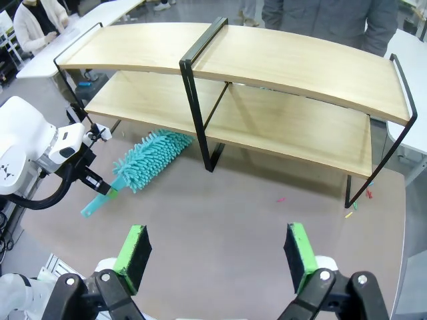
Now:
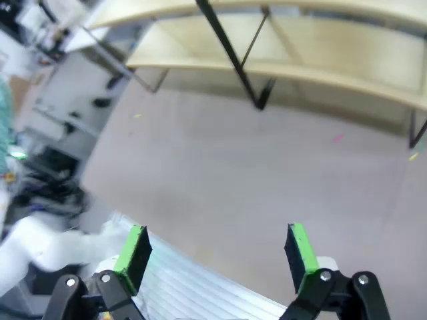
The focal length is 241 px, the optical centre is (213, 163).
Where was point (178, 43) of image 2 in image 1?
[139, 97]
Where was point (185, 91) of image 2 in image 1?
[137, 144]
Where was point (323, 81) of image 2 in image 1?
[275, 151]
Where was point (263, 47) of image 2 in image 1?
[222, 115]
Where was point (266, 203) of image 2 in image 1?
[215, 257]
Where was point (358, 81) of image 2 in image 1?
[305, 153]
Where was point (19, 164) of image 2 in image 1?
out of view
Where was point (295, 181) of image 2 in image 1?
[242, 238]
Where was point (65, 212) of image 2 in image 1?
out of view
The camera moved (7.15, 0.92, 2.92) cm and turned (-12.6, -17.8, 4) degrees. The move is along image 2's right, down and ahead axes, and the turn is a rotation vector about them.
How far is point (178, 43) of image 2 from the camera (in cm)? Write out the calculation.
Same point in image 1: (139, 97)
Lens distortion: too large to triangulate
Estimated depth: about 62.3 cm
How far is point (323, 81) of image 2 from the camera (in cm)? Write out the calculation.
Same point in image 1: (275, 151)
Lens distortion: too large to triangulate
Estimated depth: about 40.2 cm
